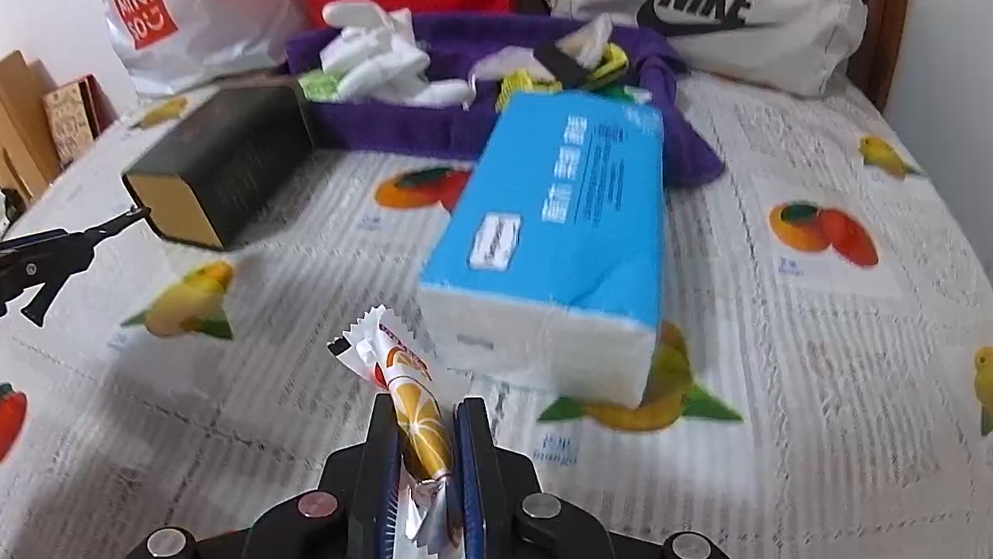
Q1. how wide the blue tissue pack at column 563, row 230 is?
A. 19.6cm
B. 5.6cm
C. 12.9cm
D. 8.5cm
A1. D.

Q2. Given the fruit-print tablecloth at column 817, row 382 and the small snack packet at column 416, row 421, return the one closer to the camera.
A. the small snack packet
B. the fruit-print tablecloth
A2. A.

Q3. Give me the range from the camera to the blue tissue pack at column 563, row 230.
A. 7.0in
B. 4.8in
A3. A.

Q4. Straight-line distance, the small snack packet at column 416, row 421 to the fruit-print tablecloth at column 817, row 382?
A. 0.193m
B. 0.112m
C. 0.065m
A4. A.

